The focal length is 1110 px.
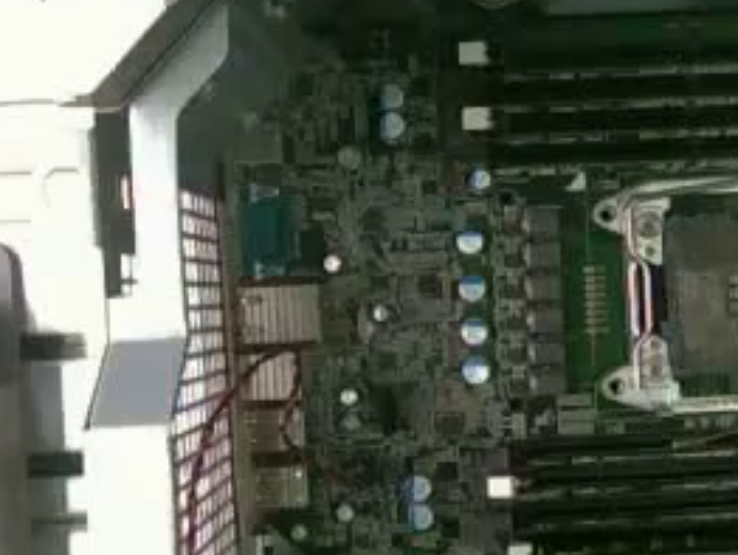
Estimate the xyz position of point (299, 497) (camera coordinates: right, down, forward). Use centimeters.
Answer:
(-2.1, 6.8, 34.6)

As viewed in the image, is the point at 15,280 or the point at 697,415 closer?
the point at 697,415

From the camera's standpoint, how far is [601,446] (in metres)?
0.351

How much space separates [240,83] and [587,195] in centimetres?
13.1

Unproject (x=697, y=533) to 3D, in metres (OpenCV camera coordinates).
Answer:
(0.106, 0.083, 0.346)

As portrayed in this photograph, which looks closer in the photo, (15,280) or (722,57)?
(722,57)

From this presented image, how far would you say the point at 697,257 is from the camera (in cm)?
34.9

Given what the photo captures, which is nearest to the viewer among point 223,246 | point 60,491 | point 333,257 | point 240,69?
point 240,69

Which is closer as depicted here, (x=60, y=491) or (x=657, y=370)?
(x=657, y=370)

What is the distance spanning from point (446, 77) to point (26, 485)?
0.197 metres

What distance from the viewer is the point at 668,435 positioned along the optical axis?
34.9 cm

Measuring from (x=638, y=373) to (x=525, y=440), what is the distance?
4.2 centimetres

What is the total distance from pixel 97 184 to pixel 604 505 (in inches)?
7.77

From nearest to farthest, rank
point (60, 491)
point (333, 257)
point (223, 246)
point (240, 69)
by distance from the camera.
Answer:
point (240, 69) → point (223, 246) → point (333, 257) → point (60, 491)

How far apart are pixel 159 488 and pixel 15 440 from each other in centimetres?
19.4

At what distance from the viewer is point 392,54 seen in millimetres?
361

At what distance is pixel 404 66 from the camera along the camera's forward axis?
36.1 centimetres

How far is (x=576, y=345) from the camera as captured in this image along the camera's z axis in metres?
0.354

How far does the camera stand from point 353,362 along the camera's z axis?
362mm

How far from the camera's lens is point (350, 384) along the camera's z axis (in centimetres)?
36.0

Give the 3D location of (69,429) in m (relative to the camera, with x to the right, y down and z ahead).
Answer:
(-0.101, 0.052, 0.393)

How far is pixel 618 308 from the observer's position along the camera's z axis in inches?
13.90

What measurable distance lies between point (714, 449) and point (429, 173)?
12.9 cm
